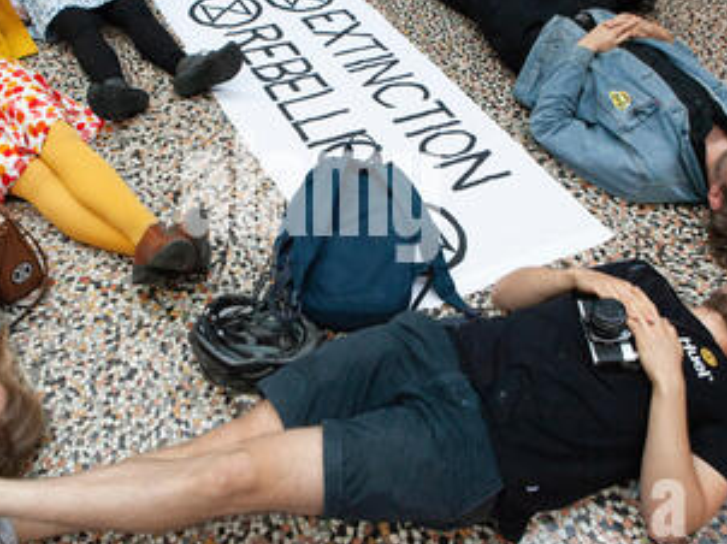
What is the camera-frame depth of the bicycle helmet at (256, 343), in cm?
146.1
